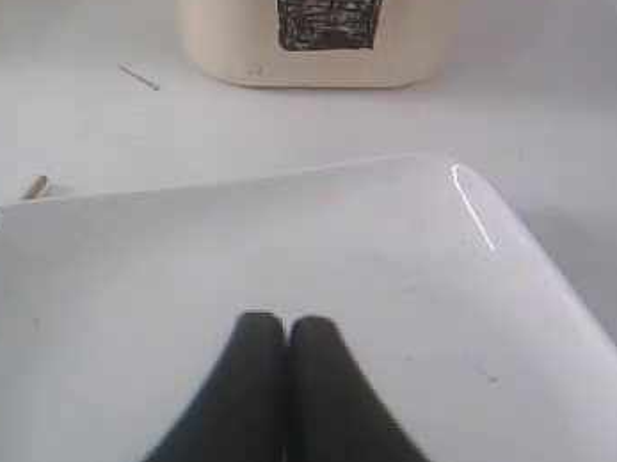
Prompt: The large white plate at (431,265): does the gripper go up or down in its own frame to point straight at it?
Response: Move down.

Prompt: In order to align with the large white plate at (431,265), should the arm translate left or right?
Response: Easy: right.

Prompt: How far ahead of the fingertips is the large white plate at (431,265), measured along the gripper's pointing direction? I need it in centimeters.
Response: About 23.5 cm along the axis.

